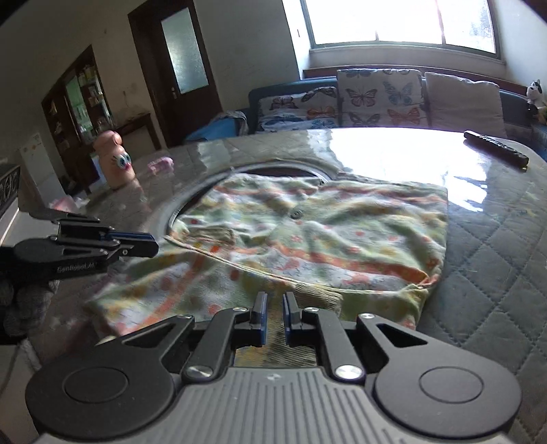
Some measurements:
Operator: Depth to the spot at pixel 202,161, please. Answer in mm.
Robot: ~562 millimetres
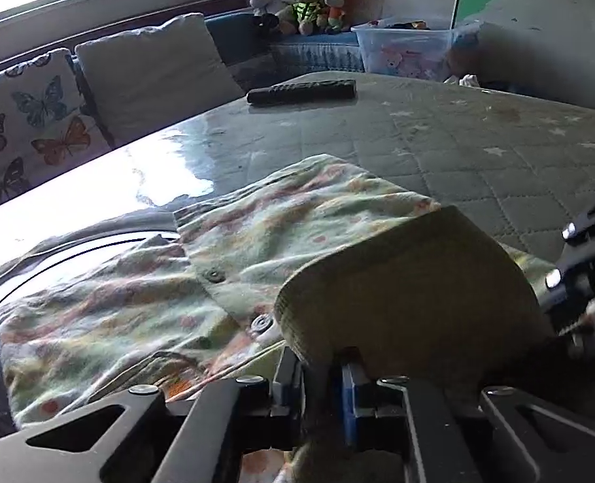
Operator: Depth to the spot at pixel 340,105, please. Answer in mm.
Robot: ~654 millimetres
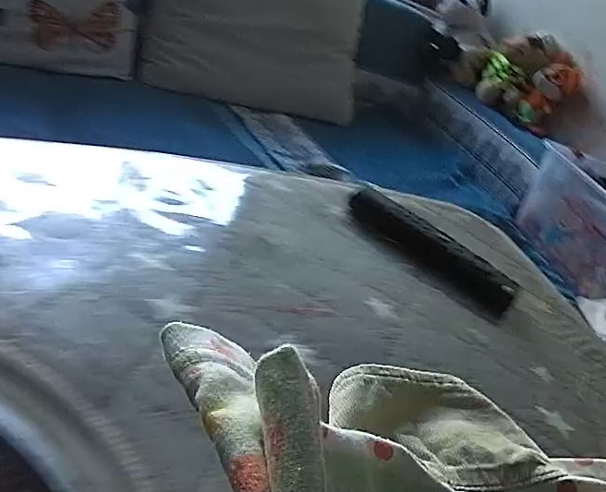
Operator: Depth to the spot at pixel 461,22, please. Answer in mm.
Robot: ~2169 millimetres
